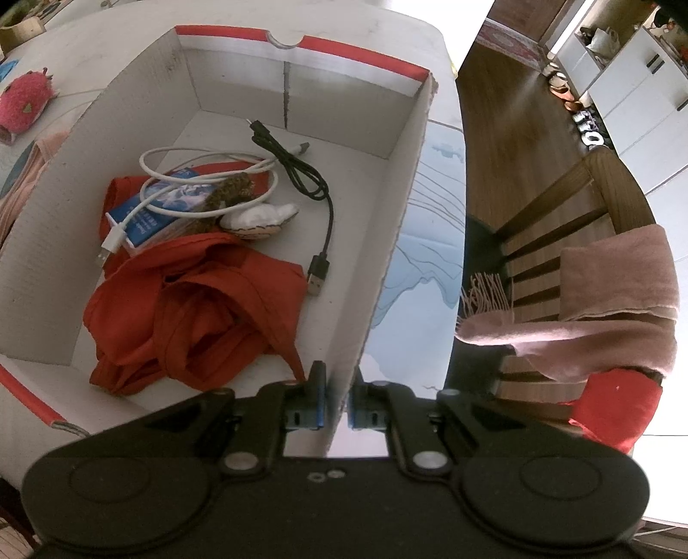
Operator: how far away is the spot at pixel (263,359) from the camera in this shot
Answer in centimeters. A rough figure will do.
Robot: Around 22 centimeters.
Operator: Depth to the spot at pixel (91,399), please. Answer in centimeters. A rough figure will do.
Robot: Around 16 centimeters.
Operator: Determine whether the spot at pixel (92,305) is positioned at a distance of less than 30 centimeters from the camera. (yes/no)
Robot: Yes.
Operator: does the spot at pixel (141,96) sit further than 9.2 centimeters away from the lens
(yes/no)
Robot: Yes.
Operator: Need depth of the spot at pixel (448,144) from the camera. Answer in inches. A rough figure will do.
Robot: Around 11 inches.
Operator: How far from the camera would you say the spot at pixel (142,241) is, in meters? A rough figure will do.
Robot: Around 0.17 meters.
